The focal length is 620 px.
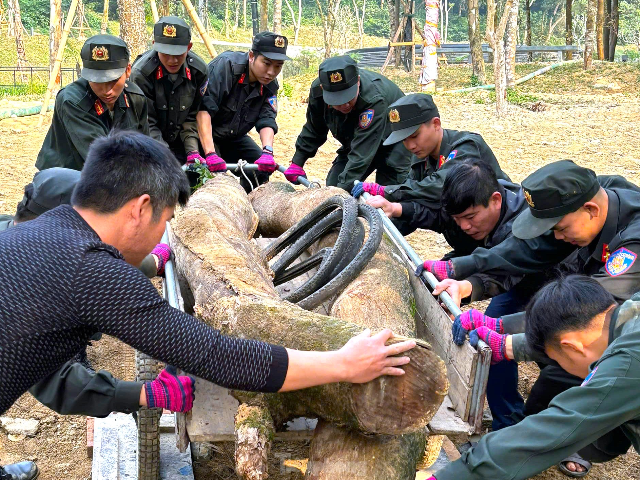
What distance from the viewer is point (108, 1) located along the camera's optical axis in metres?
17.1

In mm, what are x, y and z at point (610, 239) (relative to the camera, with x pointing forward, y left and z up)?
(2672, -1263, 3)

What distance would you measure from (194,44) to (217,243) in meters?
24.7

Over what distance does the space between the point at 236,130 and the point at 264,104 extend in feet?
1.17

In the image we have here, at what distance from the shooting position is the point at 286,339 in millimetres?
2164

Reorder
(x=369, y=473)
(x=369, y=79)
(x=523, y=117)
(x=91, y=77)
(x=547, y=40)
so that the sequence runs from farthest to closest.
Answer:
1. (x=547, y=40)
2. (x=523, y=117)
3. (x=369, y=79)
4. (x=91, y=77)
5. (x=369, y=473)

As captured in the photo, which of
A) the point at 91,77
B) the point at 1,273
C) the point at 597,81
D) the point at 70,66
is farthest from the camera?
the point at 70,66

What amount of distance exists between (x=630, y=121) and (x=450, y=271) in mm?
8790

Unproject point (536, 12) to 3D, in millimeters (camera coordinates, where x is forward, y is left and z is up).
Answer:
(49351, -17391, 18261)

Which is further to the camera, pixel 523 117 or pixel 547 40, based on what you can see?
pixel 547 40

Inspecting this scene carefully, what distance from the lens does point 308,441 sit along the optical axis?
3027 millimetres

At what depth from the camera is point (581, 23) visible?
33.0 metres

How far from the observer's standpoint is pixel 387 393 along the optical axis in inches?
73.5

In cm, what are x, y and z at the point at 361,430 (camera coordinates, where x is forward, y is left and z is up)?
(196, -13, -60)

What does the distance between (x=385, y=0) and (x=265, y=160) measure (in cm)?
5002

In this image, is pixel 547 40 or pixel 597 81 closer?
pixel 597 81

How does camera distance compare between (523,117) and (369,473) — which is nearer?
(369,473)

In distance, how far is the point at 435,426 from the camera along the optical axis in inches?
91.3

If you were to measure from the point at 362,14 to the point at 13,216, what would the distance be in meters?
46.8

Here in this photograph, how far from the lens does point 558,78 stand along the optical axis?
1499cm

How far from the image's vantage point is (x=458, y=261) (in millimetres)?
3200

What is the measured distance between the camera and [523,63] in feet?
62.6

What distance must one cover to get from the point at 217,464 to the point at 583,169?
2.11 m
